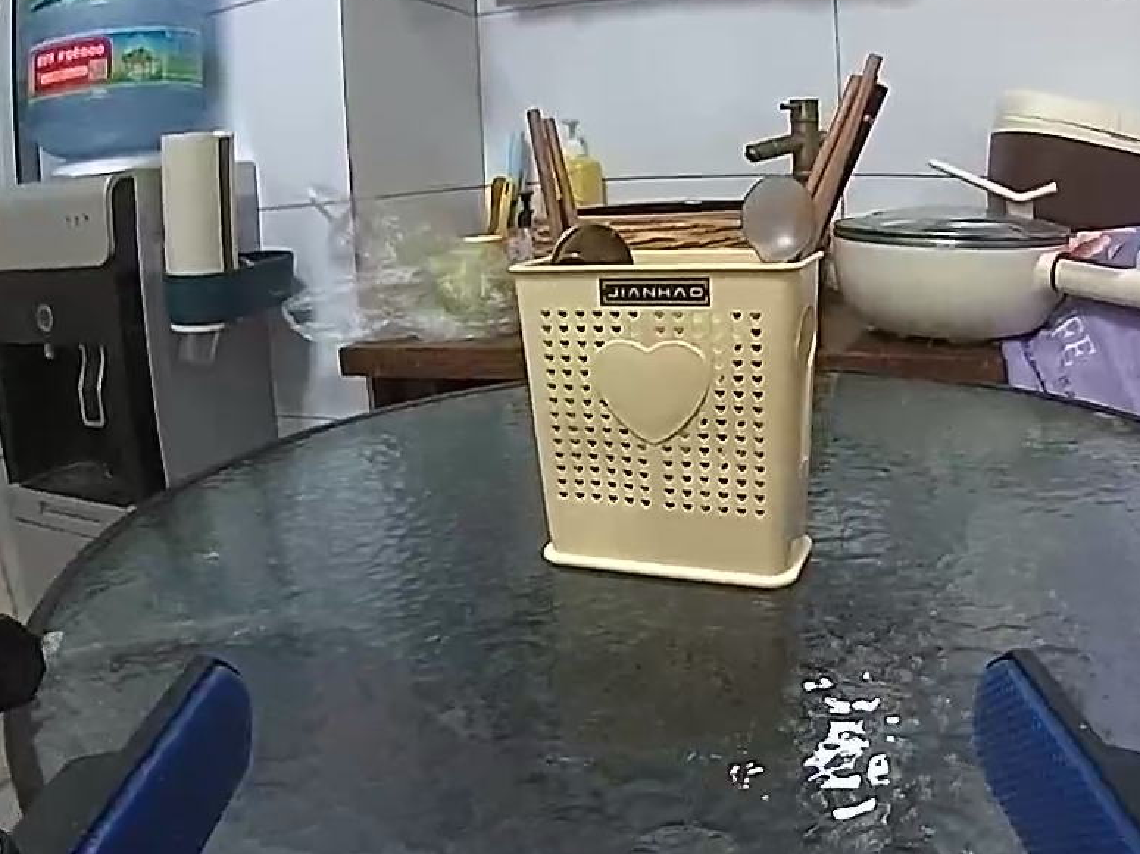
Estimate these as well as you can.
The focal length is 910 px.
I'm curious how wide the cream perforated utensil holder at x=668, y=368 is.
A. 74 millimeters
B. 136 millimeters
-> B. 136 millimeters
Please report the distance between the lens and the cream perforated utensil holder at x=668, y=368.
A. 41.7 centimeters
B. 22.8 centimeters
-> A. 41.7 centimeters
